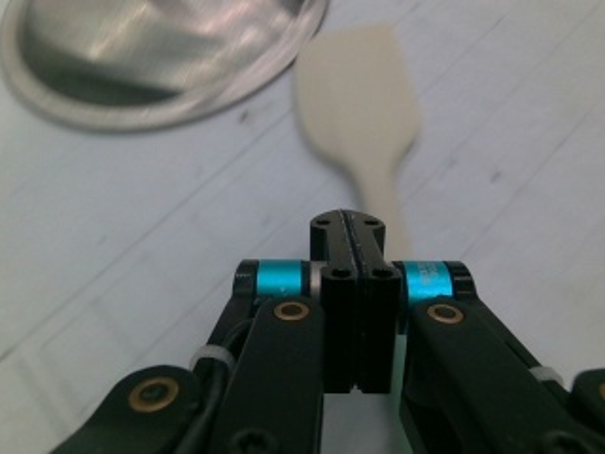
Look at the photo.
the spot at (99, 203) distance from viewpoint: 14.1 cm
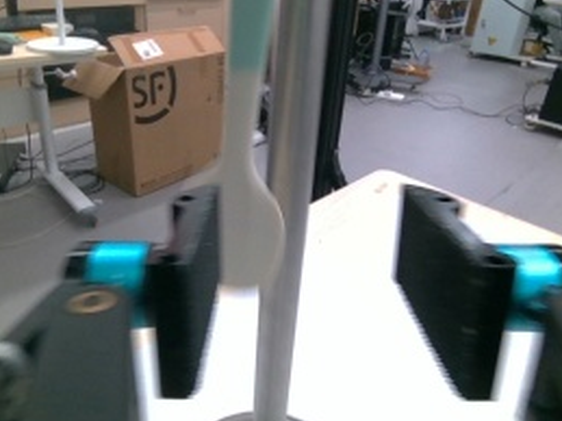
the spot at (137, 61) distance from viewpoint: 170.8 cm
